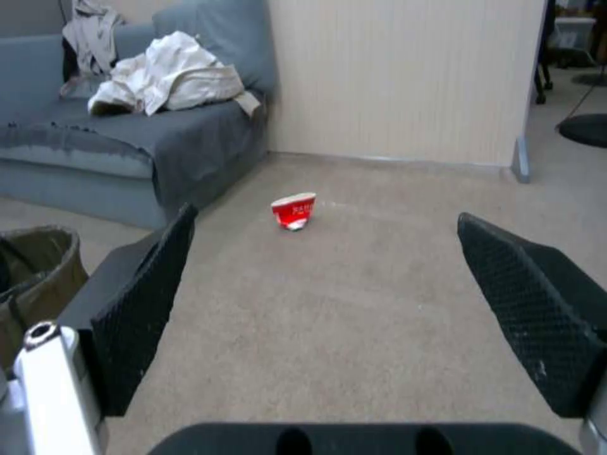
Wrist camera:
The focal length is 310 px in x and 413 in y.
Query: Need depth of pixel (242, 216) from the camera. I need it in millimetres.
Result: 1213 mm
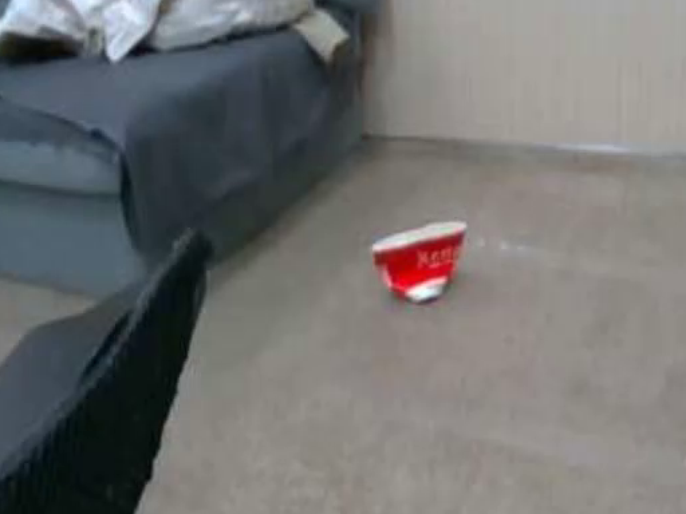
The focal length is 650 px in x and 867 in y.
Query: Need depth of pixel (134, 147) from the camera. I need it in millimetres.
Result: 1072 mm
